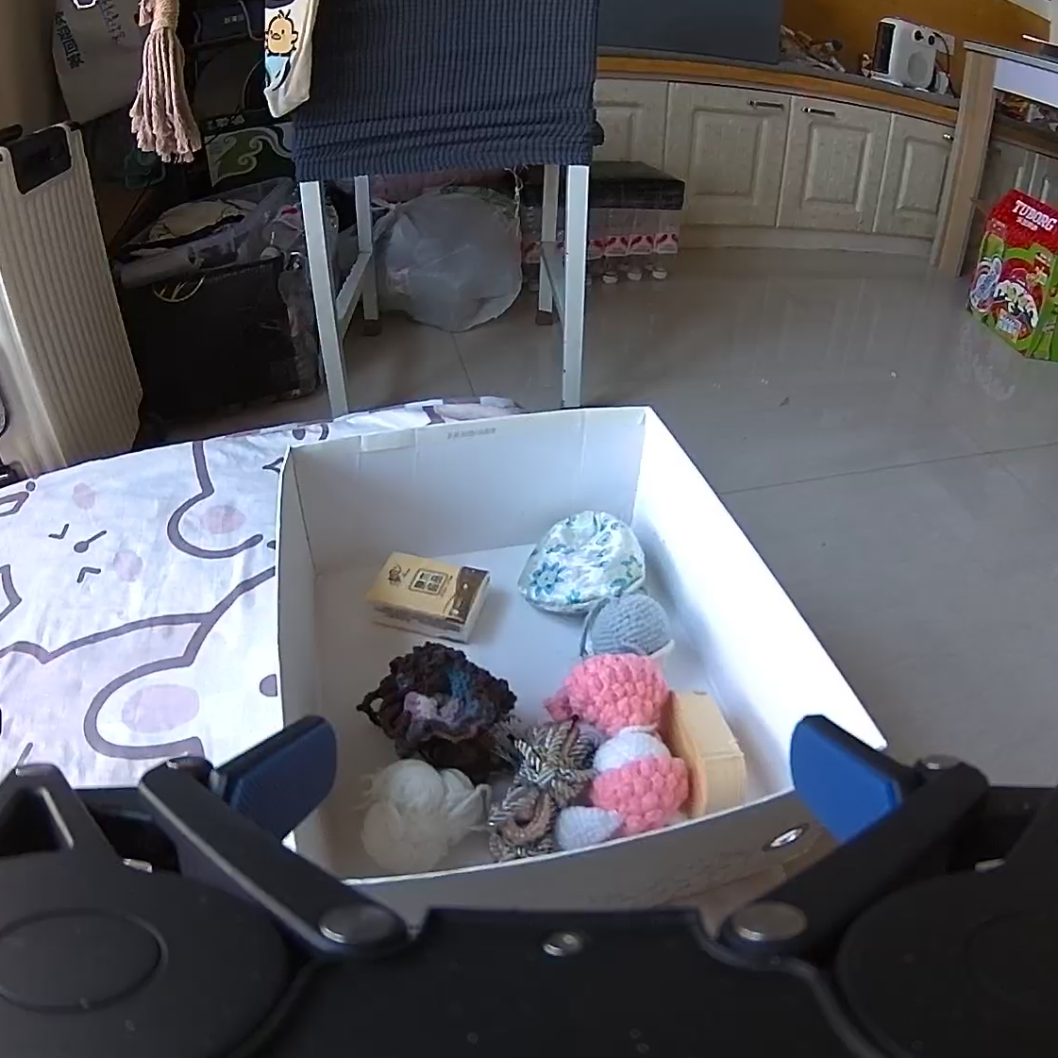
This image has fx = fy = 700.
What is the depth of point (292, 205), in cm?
104.6
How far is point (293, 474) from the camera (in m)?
0.456
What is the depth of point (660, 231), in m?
1.404
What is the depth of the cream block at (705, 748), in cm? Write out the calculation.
Physical span ≈ 3.4 cm
Opposite edges: (678, 756), (737, 741)
Apparent span = sqrt((737 - 678)^2 + (756 - 741)^2) = 61 px
Depth = focal length * physical span / apparent span = 700 * 3.4 / 61 = 39.0 cm
